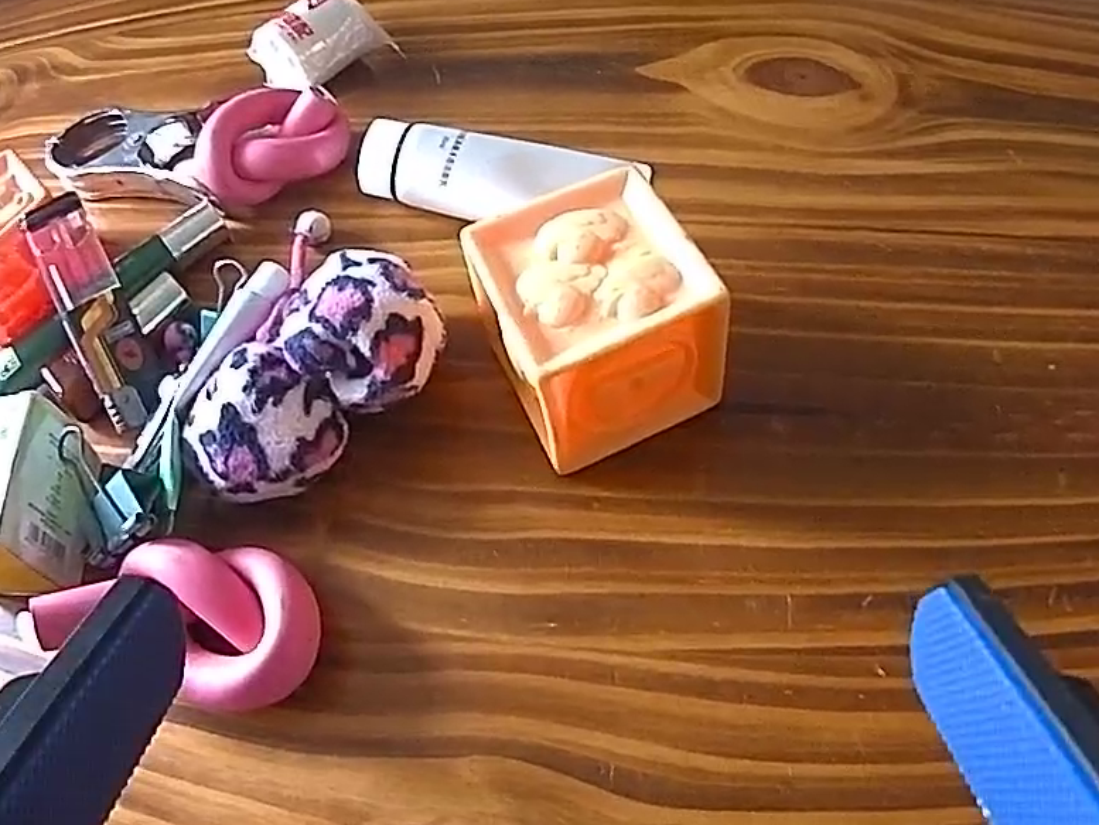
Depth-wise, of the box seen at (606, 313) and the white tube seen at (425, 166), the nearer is the box.
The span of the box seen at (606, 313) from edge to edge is 5.7 cm.
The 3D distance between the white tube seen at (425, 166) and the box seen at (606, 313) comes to 11.1 cm.
